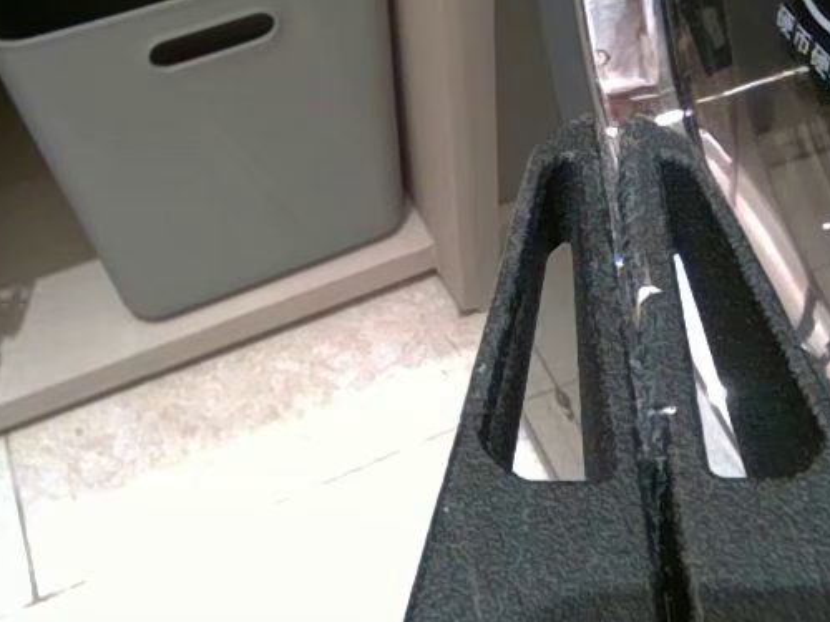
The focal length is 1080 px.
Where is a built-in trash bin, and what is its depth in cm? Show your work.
Position in the image: (146, 90)
Opposite edges: (26, 123), (388, 37)
Size in pixels = sqrt((388 - 26)^2 + (123 - 37)^2) = 372 px
Physical size: about 23.5 cm
Depth = focal length * physical size / size in pixels = 1080 * 23.5 / 372 = 68.2 cm
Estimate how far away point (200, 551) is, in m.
0.757
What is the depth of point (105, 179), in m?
0.710
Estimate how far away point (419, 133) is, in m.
0.809
